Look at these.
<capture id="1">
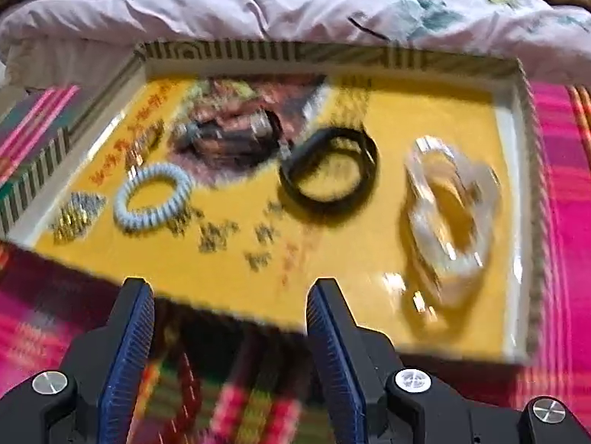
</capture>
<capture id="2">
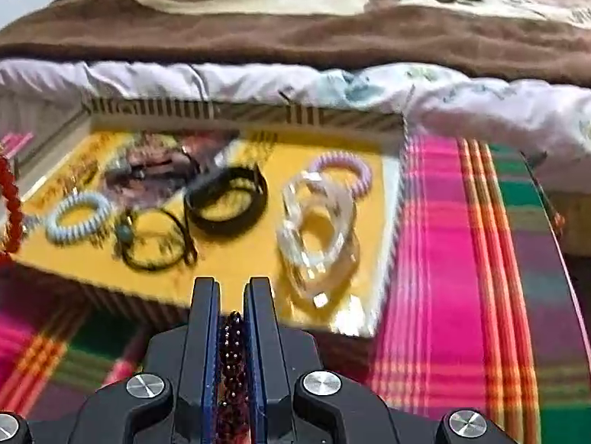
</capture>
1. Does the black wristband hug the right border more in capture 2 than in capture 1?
No
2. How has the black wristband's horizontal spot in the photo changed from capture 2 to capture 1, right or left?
Right
